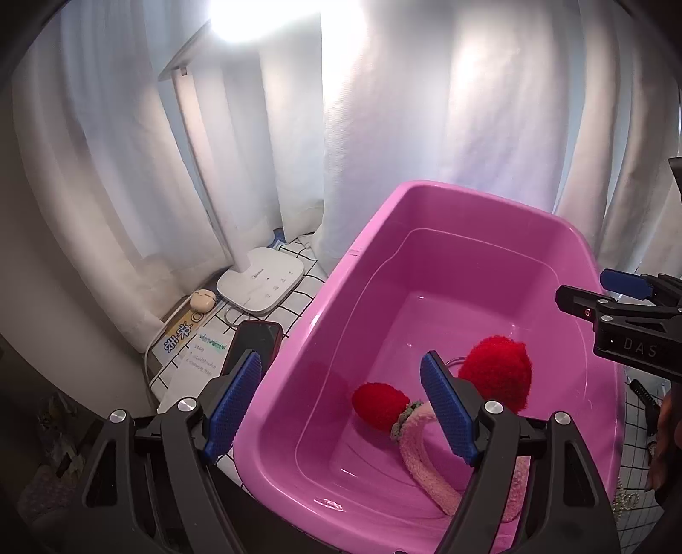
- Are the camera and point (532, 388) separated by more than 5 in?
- Yes
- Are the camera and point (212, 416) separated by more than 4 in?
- No
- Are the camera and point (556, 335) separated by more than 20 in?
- No
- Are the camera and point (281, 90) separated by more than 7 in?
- Yes
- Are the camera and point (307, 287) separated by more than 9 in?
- Yes
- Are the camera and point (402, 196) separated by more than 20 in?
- No
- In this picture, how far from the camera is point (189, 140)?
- Approximately 10.5 in
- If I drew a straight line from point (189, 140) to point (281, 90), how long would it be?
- Approximately 5.8 in
